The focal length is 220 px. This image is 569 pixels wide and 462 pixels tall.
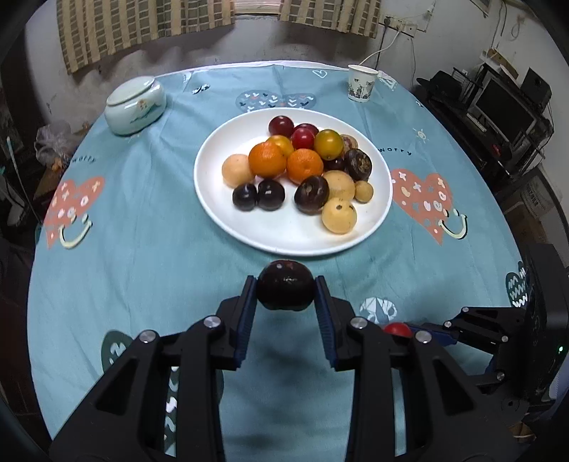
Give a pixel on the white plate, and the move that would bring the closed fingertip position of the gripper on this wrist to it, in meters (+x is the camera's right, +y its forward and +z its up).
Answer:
(285, 235), offset (0.001, 0.106, 0.024)

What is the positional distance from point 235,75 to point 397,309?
22.95 inches

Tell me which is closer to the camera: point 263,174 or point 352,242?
point 352,242

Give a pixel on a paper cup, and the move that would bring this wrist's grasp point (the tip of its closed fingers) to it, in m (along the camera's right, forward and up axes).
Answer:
(361, 82), offset (0.172, 0.259, 0.352)

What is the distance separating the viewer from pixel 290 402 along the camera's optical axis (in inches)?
6.04

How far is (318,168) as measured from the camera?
0.251m

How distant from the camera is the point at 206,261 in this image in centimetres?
21.8

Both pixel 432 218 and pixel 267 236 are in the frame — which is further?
pixel 432 218

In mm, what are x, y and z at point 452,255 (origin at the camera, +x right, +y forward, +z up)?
(248, 250, -44)

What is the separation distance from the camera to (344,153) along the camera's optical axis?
27.3 centimetres

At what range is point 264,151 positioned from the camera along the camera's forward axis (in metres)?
0.228

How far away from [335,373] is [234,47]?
1174mm

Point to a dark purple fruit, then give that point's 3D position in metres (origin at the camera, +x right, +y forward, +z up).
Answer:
[286, 289], at (0.001, 0.110, -0.033)

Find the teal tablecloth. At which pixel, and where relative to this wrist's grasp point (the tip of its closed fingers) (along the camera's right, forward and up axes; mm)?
(142, 249), offset (-164, 83, 7)

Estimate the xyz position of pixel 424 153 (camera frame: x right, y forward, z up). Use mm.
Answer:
(275, 349, 141)

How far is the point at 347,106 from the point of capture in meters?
0.407

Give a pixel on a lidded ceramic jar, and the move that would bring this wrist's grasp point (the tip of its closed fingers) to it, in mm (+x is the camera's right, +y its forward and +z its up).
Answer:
(135, 106), offset (-263, 146, 247)

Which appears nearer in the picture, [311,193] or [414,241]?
[311,193]

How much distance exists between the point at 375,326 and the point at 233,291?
0.528ft

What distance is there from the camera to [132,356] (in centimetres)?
5.1

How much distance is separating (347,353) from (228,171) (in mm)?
230

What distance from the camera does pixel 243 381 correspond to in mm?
161
